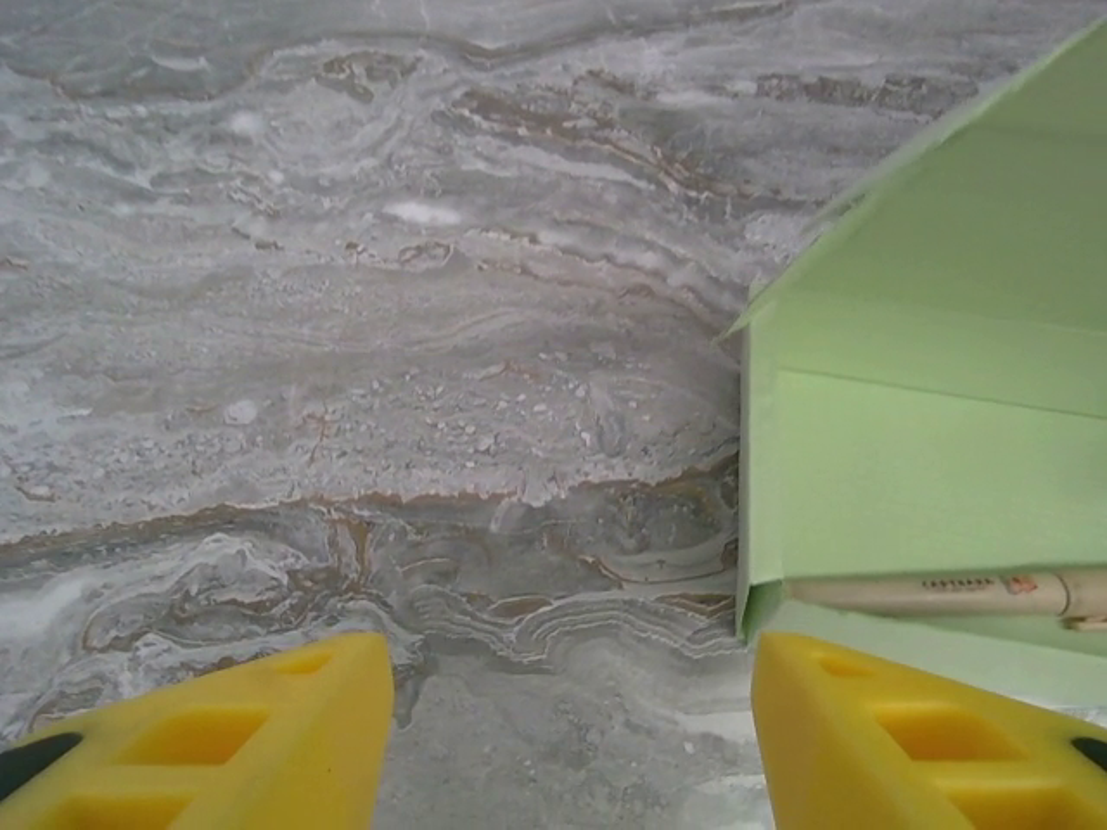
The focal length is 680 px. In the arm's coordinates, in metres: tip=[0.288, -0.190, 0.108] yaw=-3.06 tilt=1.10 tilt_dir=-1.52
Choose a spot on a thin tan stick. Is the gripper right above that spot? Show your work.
Thin tan stick: pixel (969, 593)
Going straight down, the gripper lands at: (552, 784)
Offset right in the picture ≈ 0.119 m
Offset up in the picture ≈ 0.048 m
Picture right, in the arm's axes = (cos(yaw), sin(yaw)) = (cos(-3.06), sin(-3.06)) = (-0.997, -0.082)
Picture up, in the arm's axes = (-sin(yaw), cos(yaw)) = (0.082, -0.997)
Move = offset right × picture right + offset up × picture up = 0.119 × (-0.997, -0.082) + 0.048 × (0.082, -0.997) = (-0.115, -0.058) m
Target = tip + move = (0.288, -0.190) + (-0.115, -0.058) = (0.173, -0.248) m
Distance to move = √((-0.115)² + (-0.058)²) = 0.129 m
Lined up (within 0.02 m)? 0.129 ≥ 0.02, so no
